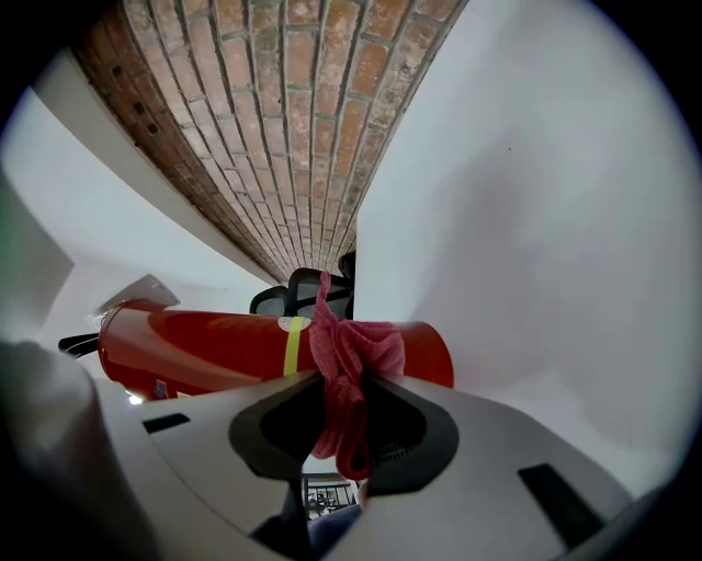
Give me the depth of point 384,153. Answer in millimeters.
353 mm.
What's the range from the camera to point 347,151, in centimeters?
35.7 cm.
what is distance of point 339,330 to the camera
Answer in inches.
4.1 in.
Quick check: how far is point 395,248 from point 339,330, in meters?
0.233 m.
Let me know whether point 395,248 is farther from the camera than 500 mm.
No.
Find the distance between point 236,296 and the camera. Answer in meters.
2.393 m.
